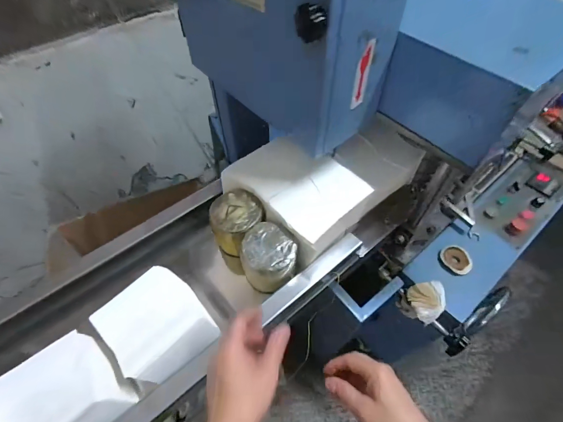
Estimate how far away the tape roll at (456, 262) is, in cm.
75.0
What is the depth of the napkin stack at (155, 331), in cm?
46.1
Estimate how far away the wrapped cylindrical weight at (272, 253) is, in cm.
54.0
